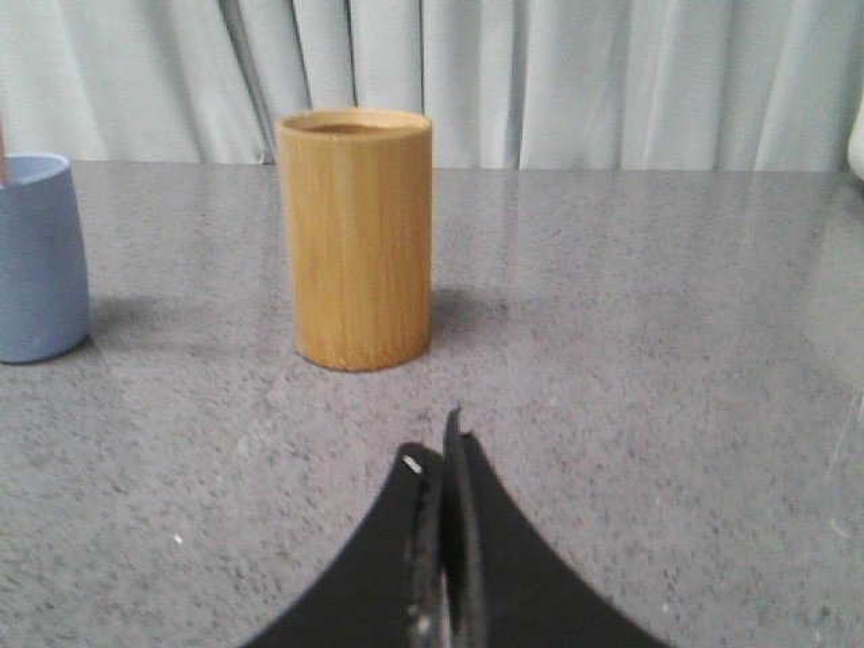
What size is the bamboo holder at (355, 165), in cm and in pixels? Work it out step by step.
True size ≈ 14.7 cm
Edges: (354, 108), (354, 370)
Size in the image = 370 - 108 = 262 px
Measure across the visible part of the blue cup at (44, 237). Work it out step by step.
True size ≈ 11.7 cm
Edges: (44, 153), (44, 358)
Size in the image = 358 - 153 = 205 px
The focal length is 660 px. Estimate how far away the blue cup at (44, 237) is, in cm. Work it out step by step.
Depth = focal length * true size / size in the image = 660 * 11.7 / 205 = 37.7 cm
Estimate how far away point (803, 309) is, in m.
0.43
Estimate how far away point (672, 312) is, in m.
0.43
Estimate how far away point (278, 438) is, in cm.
31.5
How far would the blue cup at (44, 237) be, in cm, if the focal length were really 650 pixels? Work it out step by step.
Depth = focal length * true size / size in the image = 650 * 11.7 / 205 = 37.1 cm
